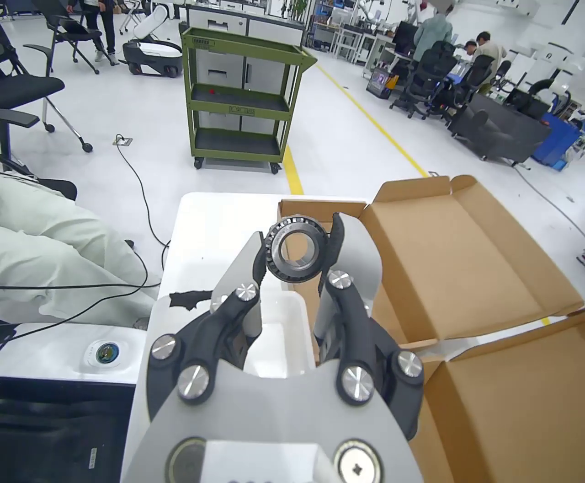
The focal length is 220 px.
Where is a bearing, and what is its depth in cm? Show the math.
Pixel: (292, 271)
Endpoints: (289, 282), (301, 215)
Apparent size = √((301 - 289)² + (282 - 215)²) = 68 px
True size ≈ 3.8 cm
Depth = focal length × true size / apparent size = 220 × 3.8 / 68 = 12.3 cm
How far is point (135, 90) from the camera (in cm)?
220.5
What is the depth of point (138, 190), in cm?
130.4
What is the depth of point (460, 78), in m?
3.040
